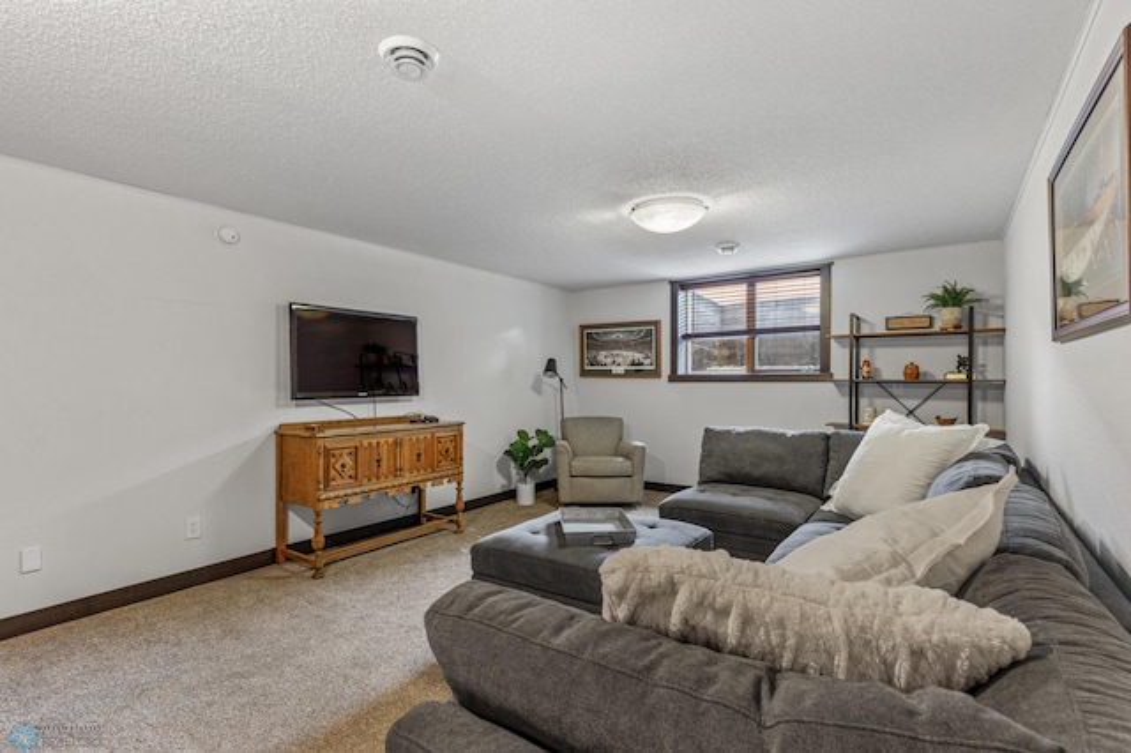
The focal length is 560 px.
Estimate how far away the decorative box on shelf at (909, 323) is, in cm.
431.4
